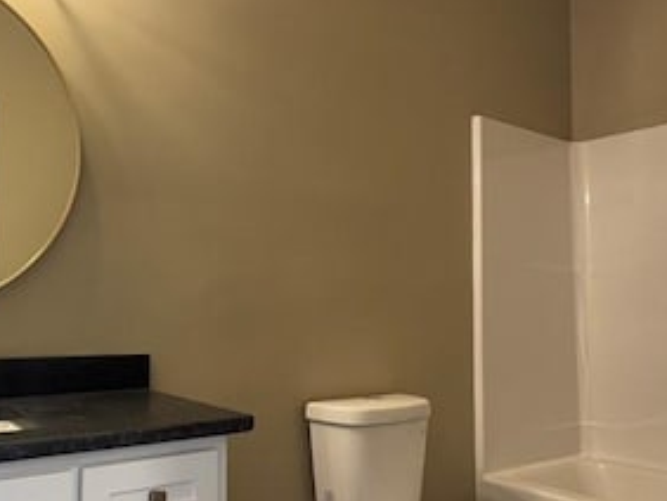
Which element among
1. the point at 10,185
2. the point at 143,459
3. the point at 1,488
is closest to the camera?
the point at 1,488

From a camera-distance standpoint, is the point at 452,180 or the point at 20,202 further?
the point at 452,180

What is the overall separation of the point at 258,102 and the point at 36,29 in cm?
72

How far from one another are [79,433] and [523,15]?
8.95ft

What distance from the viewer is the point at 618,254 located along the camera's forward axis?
3.08 meters

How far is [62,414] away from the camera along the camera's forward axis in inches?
48.6

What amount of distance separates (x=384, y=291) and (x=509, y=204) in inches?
32.6

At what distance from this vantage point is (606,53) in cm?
323

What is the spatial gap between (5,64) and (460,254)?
1.80m

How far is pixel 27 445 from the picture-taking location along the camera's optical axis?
951 mm

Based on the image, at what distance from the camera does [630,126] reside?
313 cm

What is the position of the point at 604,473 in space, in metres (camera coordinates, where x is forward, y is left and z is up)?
(2.96, -1.09, -0.95)

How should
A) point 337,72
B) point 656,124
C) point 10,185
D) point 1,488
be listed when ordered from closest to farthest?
point 1,488
point 10,185
point 337,72
point 656,124

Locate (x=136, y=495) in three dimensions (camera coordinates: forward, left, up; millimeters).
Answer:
(1116, 371, -457)

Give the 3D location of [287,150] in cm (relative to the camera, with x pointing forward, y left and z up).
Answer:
(208, 17, 32)

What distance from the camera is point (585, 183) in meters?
3.22

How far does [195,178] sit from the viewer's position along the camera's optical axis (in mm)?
1832

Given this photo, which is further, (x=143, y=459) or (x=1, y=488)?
(x=143, y=459)

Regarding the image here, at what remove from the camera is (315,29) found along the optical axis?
87.0 inches

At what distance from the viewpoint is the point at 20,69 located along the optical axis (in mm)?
1482

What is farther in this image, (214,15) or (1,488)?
(214,15)

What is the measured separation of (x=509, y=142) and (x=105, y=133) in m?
1.82

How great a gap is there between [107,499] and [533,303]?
7.33 feet
